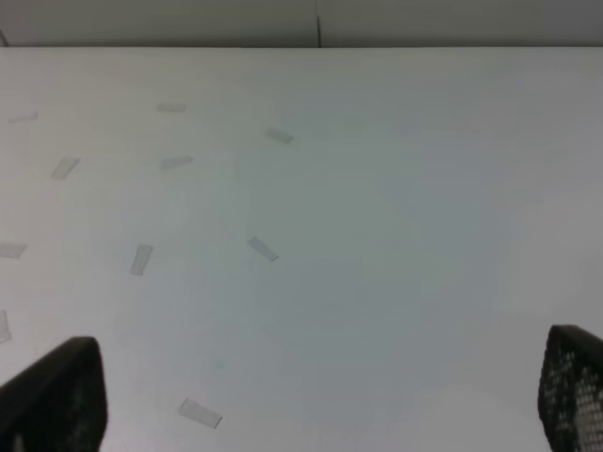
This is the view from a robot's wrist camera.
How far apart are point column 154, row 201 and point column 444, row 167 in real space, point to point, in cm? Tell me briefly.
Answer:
About 25.8 centimetres apart.
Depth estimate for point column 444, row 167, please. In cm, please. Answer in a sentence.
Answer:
Point column 444, row 167 sits about 51.3 centimetres away.
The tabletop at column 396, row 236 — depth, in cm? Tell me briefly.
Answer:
Around 46.5 centimetres.
